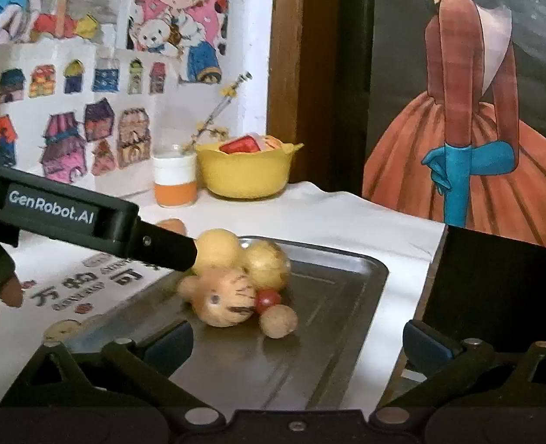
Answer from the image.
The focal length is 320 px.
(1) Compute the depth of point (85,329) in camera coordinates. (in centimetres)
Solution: 22.2 centimetres.
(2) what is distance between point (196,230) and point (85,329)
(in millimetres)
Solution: 266 millimetres.
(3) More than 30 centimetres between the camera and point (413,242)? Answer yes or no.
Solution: Yes.
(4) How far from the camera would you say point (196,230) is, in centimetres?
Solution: 47.4 centimetres.
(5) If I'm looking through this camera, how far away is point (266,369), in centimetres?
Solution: 21.1 centimetres.
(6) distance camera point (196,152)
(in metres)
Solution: 0.569 metres.
